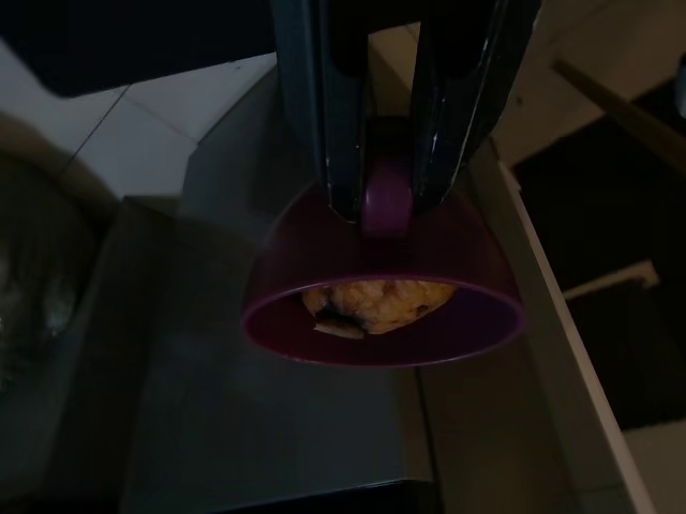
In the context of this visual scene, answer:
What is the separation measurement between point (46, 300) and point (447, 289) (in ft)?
3.70

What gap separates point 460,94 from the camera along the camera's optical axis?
6.8 cm

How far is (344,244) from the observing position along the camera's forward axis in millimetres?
106

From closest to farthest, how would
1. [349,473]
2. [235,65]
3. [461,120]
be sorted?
[461,120] → [349,473] → [235,65]

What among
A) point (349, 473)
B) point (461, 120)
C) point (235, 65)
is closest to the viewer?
point (461, 120)

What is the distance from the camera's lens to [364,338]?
0.637ft

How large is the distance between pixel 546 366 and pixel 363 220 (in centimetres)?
94.7

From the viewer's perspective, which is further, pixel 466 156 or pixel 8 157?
pixel 8 157

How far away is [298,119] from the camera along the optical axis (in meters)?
0.08

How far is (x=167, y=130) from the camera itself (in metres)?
1.06

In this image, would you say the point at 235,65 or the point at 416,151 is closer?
the point at 416,151

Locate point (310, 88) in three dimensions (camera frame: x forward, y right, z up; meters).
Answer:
(0.069, -0.006, 0.029)

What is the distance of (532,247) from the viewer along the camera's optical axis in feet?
3.31

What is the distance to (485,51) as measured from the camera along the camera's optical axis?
6.4 centimetres

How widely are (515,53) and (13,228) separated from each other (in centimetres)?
115.5

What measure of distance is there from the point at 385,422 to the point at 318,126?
448mm

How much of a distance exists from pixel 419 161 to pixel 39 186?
3.944 ft

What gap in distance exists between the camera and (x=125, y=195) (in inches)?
48.70

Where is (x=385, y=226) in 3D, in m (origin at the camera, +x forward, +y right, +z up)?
(0.098, 0.009, 0.008)

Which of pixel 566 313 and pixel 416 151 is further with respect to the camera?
pixel 566 313

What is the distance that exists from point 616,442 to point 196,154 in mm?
1167

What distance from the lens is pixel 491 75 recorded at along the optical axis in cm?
6.6

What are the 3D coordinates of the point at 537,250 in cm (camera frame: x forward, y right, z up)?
(103.1, 46.7, 3.2)
